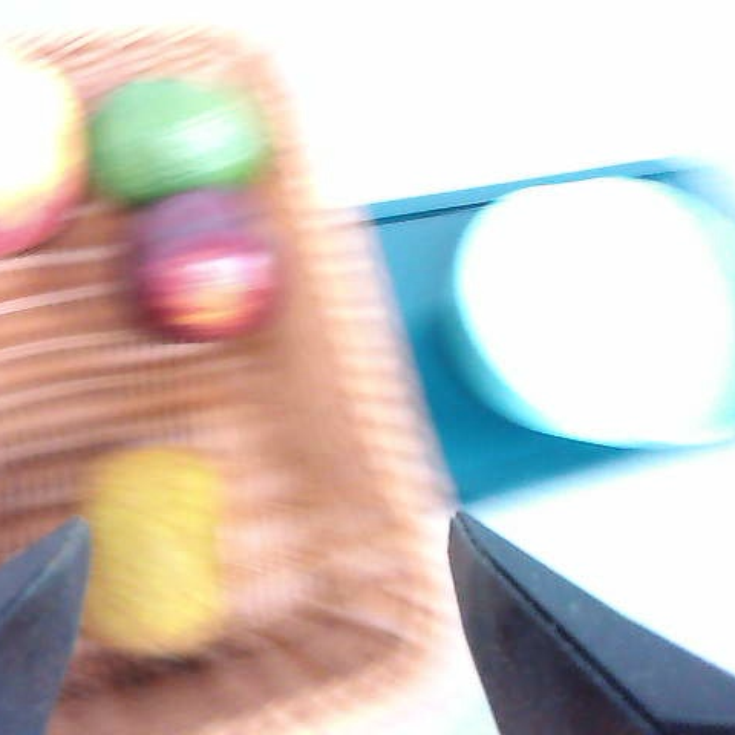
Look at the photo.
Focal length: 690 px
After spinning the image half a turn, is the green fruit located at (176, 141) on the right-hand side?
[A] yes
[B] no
A
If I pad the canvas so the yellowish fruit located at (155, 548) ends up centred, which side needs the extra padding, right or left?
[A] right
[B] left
B
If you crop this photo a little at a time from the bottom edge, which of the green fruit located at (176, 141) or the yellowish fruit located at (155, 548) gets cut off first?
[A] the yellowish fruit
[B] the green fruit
A
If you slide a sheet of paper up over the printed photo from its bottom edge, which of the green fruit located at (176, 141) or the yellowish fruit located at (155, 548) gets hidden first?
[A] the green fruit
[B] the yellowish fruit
B
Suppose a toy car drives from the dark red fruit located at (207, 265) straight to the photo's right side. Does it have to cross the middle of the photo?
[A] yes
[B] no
A
